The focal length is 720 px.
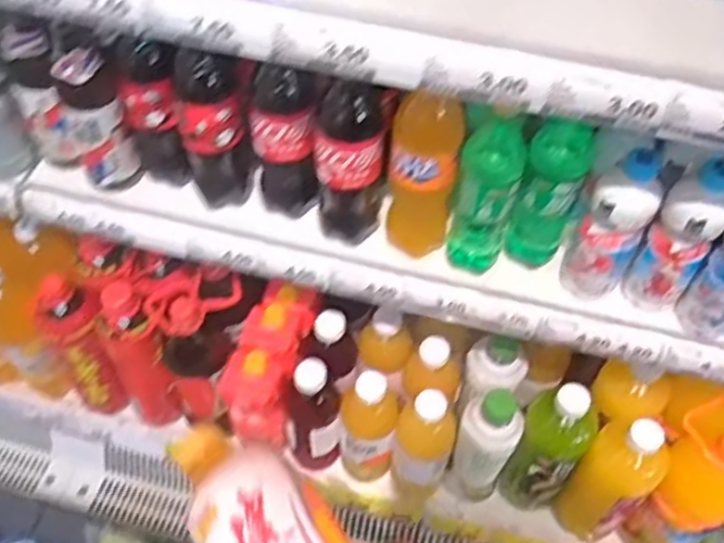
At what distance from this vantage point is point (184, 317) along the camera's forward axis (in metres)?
0.91

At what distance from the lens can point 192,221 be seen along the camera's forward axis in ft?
2.88

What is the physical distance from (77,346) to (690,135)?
0.81 metres

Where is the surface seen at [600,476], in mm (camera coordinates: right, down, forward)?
(311, 268, 934)

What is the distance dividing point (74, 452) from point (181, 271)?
0.42 meters

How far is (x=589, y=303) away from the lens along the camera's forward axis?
32.45 inches

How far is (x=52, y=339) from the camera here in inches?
37.99

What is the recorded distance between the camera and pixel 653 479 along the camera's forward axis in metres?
0.89

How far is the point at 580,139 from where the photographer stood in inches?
28.07

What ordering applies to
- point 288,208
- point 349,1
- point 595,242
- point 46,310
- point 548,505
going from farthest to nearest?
point 548,505 > point 46,310 > point 288,208 > point 595,242 > point 349,1

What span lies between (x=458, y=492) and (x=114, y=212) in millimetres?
635

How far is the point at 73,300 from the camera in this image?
3.147 ft

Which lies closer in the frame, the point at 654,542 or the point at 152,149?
the point at 152,149

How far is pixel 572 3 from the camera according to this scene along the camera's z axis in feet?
1.88

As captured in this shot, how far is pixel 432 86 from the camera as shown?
1.903 ft

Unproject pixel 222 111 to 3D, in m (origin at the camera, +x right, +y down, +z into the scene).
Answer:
(-0.145, -0.166, 0.742)

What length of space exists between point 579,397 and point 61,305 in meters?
0.67

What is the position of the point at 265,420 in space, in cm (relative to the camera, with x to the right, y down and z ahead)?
(-13.0, 20.0, 96.1)

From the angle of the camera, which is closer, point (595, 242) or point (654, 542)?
point (595, 242)

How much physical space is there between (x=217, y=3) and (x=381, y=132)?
0.683ft

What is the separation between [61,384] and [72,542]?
0.23 metres

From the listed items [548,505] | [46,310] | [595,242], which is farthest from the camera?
[548,505]

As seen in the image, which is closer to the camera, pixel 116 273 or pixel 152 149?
pixel 152 149
